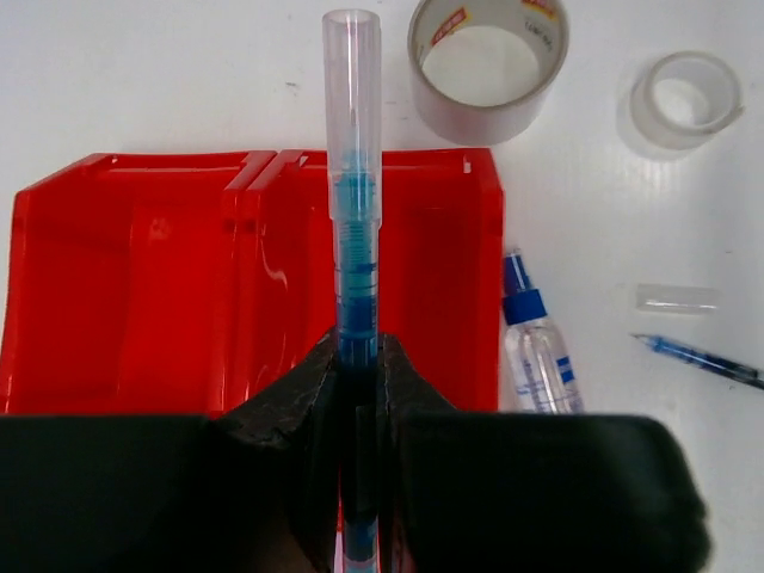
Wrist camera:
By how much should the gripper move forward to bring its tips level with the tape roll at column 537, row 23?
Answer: 206 mm
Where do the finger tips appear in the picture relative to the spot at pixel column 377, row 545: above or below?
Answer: above
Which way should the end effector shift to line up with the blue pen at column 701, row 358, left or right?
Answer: right
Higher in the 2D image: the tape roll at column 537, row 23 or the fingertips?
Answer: the tape roll at column 537, row 23
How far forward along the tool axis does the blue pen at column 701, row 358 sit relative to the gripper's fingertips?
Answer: 54 mm
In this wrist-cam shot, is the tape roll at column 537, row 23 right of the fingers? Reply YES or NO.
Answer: YES
